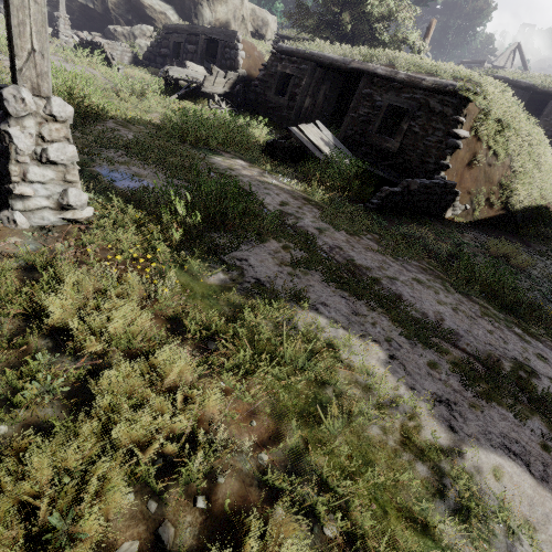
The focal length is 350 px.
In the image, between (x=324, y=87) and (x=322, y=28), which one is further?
(x=322, y=28)

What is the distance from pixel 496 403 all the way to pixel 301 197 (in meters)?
4.76

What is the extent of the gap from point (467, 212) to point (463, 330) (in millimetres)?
6944

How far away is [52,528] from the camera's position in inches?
64.8

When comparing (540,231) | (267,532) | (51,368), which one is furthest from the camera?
(540,231)

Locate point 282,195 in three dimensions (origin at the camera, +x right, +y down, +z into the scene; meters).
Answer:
(0.10, -1.49, 6.63)

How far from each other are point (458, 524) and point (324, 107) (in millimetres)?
13345

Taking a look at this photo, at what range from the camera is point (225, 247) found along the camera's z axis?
14.0ft

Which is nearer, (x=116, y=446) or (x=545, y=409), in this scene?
(x=116, y=446)

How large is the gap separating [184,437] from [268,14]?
1285 inches

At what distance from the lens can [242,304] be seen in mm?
3410

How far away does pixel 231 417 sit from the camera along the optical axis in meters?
2.45

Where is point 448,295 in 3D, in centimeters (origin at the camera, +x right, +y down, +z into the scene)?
(241, 27, 500)

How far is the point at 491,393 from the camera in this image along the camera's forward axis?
11.1 feet

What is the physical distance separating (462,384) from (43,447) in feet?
11.0

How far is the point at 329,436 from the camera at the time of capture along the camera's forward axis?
252 centimetres

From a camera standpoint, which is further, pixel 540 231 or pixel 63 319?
pixel 540 231

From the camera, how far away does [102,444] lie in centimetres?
186

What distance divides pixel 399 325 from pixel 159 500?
9.47ft

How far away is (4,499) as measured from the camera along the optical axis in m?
1.60

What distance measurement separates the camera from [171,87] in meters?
13.2

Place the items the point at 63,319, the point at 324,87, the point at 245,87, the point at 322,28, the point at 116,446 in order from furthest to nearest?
the point at 322,28 → the point at 245,87 → the point at 324,87 → the point at 63,319 → the point at 116,446

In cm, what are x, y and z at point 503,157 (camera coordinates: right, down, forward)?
(641, -333, 1018)
